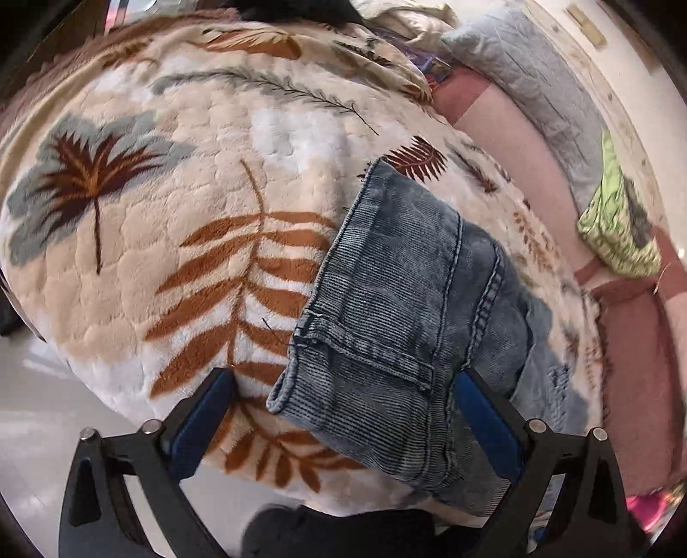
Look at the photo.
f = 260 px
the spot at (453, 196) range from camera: 28.0 centimetres
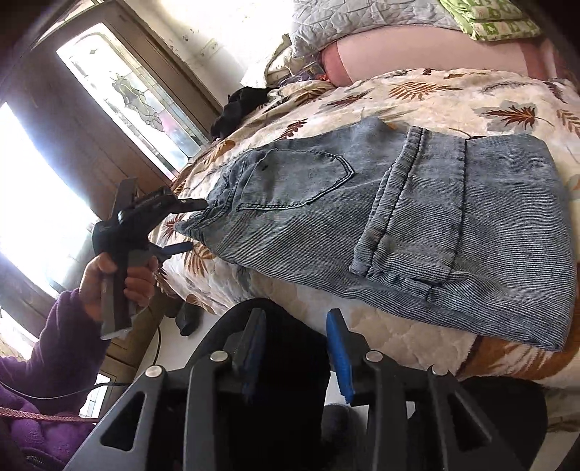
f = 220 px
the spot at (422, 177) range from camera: 16.6 centimetres
